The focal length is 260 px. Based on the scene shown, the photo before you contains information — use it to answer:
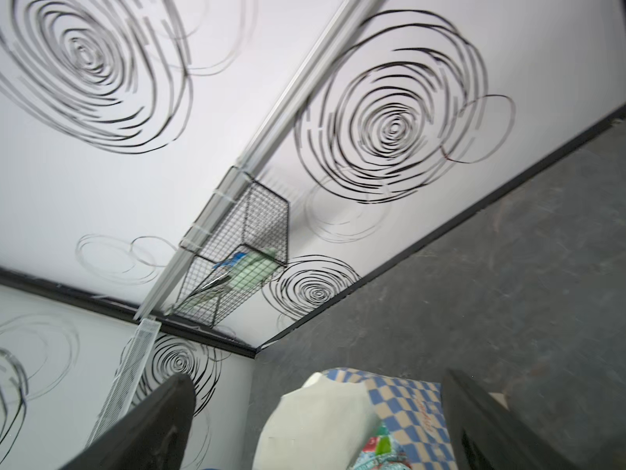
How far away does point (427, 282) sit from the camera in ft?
1.818

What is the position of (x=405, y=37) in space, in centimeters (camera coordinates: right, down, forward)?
(13.3, -26.6, 37.3)

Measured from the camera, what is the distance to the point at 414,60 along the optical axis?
39.4 cm

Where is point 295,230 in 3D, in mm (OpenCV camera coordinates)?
(-44, -11, 645)

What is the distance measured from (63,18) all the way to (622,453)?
83.1cm

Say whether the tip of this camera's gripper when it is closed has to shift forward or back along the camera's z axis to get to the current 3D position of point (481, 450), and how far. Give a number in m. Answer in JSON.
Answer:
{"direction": "back", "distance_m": 0.021}

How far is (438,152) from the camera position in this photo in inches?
19.44

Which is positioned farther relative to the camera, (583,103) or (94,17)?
(583,103)

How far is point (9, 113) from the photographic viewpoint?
43.9cm

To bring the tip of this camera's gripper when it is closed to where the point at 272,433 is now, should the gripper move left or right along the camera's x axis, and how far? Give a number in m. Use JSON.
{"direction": "left", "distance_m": 0.053}

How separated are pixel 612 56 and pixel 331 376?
23.06 inches

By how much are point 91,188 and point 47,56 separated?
23.4 centimetres

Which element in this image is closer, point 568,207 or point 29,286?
point 568,207

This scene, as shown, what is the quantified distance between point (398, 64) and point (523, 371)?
0.457 metres

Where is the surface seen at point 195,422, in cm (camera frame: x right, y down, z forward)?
(-36.5, 54.5, 82.8)

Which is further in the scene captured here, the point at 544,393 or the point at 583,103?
the point at 583,103

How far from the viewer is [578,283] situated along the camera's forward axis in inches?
14.29

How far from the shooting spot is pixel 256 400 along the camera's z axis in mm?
867

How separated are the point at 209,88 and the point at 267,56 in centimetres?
10.6

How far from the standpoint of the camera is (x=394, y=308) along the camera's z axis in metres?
0.591

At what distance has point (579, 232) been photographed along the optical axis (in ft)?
1.270

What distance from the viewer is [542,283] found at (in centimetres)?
39.7

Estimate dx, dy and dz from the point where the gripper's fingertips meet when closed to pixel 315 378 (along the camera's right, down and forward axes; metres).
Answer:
(0.002, 0.105, 0.209)

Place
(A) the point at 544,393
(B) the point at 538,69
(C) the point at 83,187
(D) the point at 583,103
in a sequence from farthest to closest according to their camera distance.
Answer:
(C) the point at 83,187 > (D) the point at 583,103 > (B) the point at 538,69 > (A) the point at 544,393

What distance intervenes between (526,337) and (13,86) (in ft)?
2.818

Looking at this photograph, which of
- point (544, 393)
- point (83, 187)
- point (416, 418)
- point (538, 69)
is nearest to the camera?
point (416, 418)

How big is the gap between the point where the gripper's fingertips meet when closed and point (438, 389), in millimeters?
256
